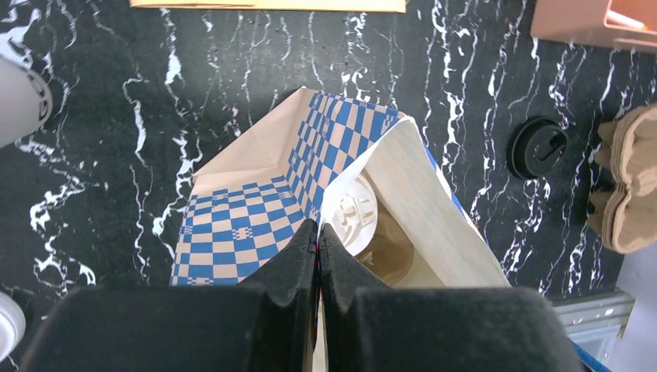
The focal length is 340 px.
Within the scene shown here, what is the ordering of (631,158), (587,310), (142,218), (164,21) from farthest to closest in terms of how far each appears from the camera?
(587,310), (631,158), (142,218), (164,21)

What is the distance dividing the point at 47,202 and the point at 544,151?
1.928 feet

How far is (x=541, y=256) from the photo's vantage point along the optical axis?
1.750 feet

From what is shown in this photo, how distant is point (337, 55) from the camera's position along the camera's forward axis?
14.05 inches

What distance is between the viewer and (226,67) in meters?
0.331

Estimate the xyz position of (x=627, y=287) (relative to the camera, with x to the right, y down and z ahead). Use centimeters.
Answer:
(58.7, 18.8, 63.6)

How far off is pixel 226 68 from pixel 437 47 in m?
0.238

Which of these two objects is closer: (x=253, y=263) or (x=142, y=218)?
(x=253, y=263)

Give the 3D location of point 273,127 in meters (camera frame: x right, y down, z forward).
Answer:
(-0.051, -0.064, 0.346)

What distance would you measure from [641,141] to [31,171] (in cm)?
76.6

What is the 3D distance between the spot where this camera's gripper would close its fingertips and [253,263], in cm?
7.1

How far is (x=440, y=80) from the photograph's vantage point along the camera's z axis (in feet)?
1.305

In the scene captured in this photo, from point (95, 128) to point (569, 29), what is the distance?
1.668ft

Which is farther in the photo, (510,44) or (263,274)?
(510,44)

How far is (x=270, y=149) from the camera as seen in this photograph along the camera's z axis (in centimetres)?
34.8

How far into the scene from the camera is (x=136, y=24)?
30.0cm

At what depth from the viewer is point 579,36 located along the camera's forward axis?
38.9cm

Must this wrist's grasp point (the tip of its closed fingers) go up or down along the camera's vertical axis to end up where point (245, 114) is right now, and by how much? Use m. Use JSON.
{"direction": "up", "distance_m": 0.096}

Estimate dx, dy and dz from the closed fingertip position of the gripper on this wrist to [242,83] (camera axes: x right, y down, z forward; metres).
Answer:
(-0.079, -0.125, 0.190)

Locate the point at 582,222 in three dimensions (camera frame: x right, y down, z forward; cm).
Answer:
(42.2, 5.3, 53.8)

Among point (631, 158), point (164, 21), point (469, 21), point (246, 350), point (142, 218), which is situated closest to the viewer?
point (246, 350)

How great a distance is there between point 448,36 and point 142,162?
14.29 inches

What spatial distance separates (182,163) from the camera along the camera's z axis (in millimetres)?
345

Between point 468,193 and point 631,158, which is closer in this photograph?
point 468,193

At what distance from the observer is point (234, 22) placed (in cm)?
32.1

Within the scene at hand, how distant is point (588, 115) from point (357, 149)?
487 mm

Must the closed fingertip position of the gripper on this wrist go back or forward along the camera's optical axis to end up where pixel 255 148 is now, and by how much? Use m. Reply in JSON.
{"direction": "forward", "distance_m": 0.198}
